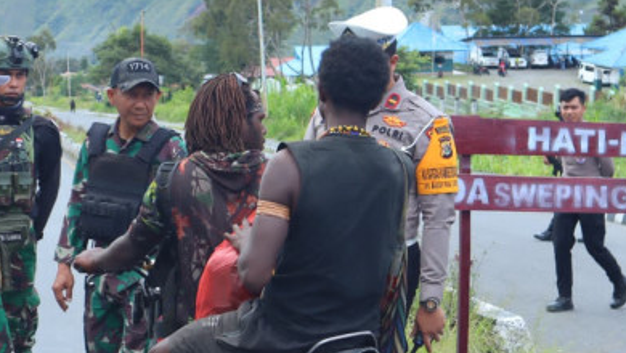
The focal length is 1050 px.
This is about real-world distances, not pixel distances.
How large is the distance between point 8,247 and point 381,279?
234cm

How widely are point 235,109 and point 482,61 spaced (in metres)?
67.9

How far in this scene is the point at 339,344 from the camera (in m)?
2.96

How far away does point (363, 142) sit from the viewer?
299 centimetres

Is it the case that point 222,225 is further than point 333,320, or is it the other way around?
point 222,225

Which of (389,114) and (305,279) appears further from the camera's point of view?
(389,114)

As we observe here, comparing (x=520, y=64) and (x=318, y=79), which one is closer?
(x=318, y=79)

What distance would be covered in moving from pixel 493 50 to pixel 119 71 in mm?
72689

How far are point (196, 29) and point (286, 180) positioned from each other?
70030mm

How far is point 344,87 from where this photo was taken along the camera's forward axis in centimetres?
304

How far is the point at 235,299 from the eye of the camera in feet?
10.5

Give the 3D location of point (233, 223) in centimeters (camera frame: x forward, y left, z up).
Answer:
(355, 27, -16)

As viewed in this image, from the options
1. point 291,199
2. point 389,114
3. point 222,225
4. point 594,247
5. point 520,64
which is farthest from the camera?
point 520,64

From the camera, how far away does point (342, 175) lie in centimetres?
289

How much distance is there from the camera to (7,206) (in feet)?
15.7

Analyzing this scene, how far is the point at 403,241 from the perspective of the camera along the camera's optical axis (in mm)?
3141

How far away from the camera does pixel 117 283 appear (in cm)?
465

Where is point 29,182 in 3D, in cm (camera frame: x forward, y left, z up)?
(480, 130, -3)

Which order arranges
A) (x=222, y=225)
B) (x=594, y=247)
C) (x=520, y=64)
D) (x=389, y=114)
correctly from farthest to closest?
(x=520, y=64), (x=594, y=247), (x=389, y=114), (x=222, y=225)

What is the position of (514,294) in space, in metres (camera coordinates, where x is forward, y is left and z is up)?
(9.55, -1.82, -1.06)

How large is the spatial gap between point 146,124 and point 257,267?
6.93 feet

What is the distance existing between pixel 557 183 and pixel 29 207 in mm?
2391

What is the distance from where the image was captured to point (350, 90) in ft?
9.96
